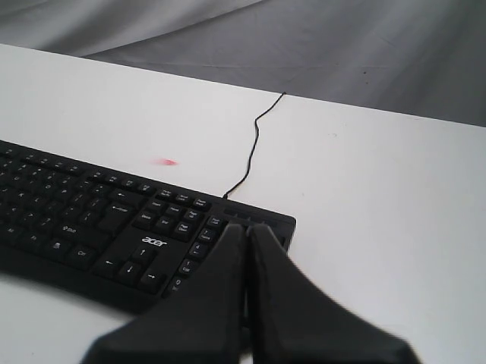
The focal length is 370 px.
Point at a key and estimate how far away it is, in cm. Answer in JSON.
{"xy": [129, 273], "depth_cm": 29.3}
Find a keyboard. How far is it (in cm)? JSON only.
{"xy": [112, 236], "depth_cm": 32.4}
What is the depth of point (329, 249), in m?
0.369
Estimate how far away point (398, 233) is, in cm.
39.6
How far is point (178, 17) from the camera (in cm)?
116.9
